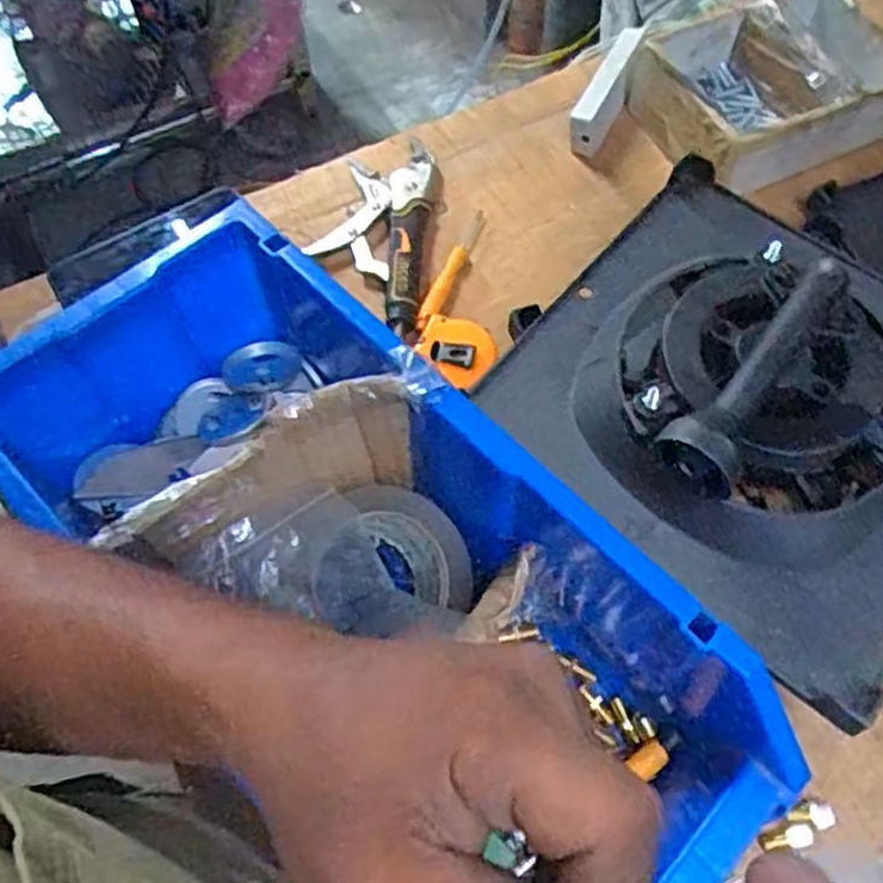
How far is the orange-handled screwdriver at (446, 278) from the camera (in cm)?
69.7
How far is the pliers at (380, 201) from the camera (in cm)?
71.0
